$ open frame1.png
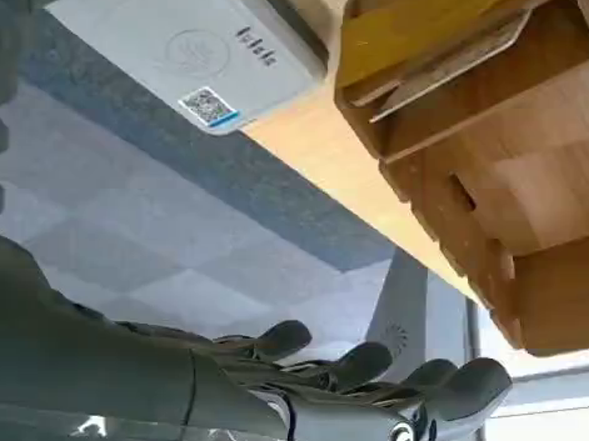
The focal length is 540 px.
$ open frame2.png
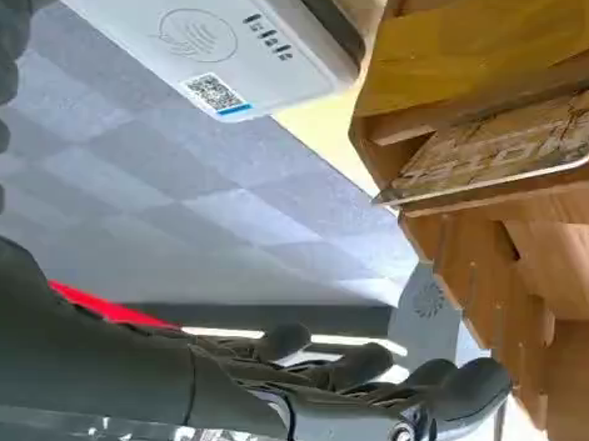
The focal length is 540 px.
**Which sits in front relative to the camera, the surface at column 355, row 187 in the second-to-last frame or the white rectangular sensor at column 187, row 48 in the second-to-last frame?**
the white rectangular sensor at column 187, row 48 in the second-to-last frame

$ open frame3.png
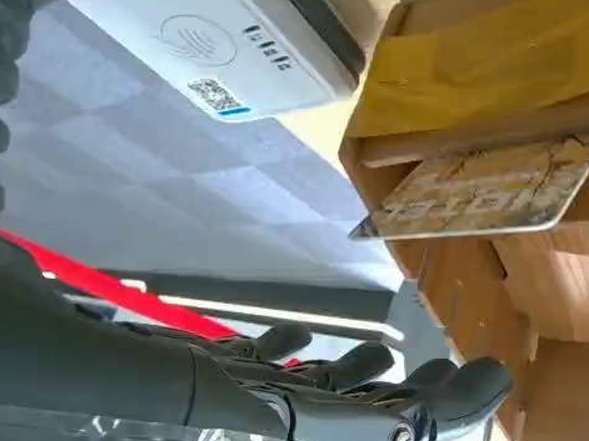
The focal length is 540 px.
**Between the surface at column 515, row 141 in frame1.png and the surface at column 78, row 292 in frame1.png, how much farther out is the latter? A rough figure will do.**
approx. 230 cm

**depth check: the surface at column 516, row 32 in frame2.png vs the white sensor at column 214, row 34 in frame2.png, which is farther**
the white sensor at column 214, row 34 in frame2.png

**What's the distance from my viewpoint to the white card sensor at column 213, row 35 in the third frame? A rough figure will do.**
approx. 21 cm

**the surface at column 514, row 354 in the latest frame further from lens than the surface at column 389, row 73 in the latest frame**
yes

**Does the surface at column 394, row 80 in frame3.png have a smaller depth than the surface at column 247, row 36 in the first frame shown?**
yes

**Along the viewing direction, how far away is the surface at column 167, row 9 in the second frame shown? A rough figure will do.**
approx. 21 cm

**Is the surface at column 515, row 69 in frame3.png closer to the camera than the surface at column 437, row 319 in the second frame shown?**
yes

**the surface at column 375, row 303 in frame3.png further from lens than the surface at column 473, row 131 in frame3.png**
yes

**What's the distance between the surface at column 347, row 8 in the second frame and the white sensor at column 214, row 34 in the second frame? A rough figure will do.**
approx. 5 cm

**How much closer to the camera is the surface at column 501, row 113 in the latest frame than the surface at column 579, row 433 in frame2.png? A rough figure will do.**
8 cm

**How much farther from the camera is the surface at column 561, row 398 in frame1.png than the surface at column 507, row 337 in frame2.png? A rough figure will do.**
260 cm

